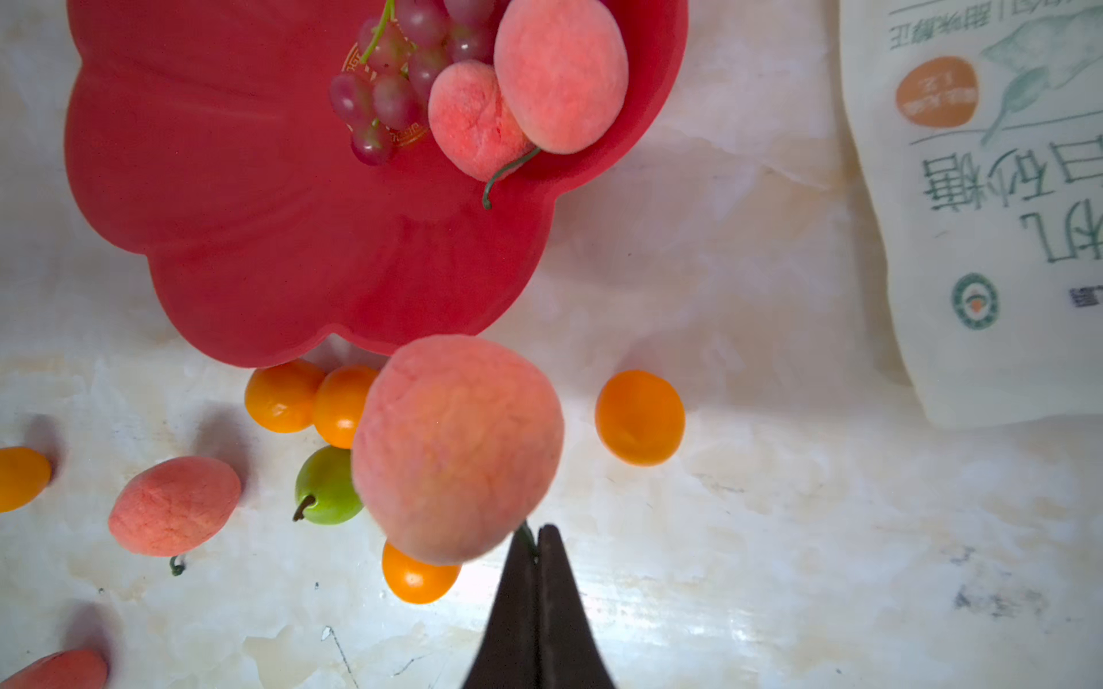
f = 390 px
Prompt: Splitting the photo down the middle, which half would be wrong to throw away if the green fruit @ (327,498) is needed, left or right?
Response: Left.

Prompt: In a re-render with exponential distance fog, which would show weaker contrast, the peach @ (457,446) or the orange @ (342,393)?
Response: The orange.

